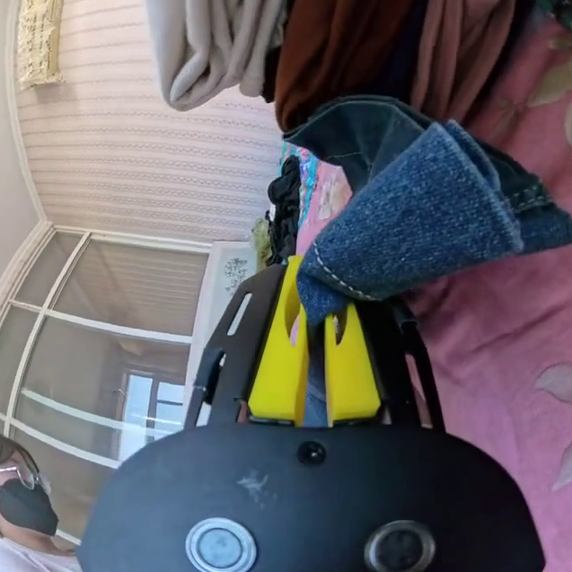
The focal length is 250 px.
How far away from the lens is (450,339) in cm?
16.7

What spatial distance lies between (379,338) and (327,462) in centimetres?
4.2

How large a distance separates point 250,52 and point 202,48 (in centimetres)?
5.7

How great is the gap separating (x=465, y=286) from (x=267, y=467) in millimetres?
178

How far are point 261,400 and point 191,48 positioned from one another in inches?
11.34

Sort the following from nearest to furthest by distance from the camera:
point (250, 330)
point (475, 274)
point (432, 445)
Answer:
point (432, 445) < point (250, 330) < point (475, 274)

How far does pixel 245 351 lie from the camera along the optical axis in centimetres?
7.7

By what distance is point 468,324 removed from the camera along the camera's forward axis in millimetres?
151

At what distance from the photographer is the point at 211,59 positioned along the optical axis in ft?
0.60

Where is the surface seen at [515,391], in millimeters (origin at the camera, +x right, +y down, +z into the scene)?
(136, 70, 107)

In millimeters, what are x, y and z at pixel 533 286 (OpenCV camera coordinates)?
(143, 6, 102)

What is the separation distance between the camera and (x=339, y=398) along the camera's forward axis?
0.07 m

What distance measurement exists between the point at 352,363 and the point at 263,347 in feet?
0.09

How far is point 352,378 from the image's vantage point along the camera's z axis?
6.9 centimetres

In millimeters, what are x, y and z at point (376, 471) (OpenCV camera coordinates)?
(18, 40, 43)

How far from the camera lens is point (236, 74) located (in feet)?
0.69

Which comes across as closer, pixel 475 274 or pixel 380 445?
pixel 380 445

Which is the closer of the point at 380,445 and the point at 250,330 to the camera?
the point at 380,445

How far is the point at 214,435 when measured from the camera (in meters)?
0.05

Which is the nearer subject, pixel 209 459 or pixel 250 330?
pixel 209 459

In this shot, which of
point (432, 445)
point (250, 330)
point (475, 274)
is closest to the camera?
point (432, 445)

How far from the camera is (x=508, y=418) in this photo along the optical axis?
0.351ft

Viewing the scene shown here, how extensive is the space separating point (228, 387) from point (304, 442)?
27 mm
